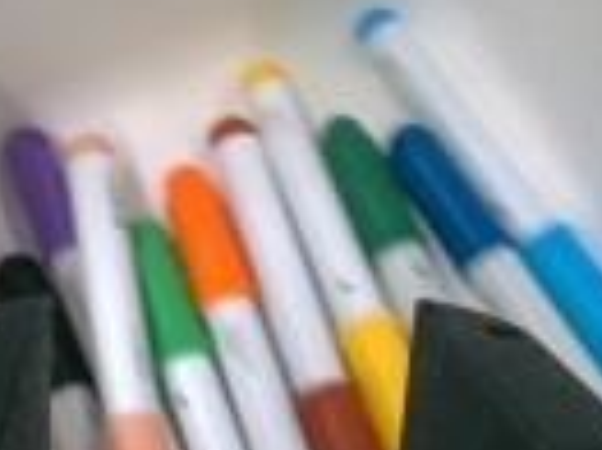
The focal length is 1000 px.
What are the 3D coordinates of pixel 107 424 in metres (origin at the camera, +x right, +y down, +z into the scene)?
(-0.050, 0.052, 0.254)

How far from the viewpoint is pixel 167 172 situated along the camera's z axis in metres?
0.305

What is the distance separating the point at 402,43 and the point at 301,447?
126mm

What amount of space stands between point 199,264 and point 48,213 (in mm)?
47

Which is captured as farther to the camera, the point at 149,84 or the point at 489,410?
the point at 149,84

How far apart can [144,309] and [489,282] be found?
0.093m

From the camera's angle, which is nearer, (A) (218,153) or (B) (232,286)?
(B) (232,286)

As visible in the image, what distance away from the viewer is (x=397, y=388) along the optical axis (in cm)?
26.5

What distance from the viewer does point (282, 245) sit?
11.10 inches

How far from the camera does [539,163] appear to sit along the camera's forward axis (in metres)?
0.301

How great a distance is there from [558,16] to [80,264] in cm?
14.3

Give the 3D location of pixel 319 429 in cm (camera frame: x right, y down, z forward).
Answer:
(0.4, 5.3, 25.9)

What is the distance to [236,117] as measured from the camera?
0.987 feet

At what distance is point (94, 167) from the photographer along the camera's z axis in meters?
0.286

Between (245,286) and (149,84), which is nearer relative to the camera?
(245,286)

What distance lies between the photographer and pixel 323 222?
283 mm

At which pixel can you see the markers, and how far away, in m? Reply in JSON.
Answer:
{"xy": [241, 374], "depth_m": 0.265}

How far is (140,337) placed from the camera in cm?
26.6
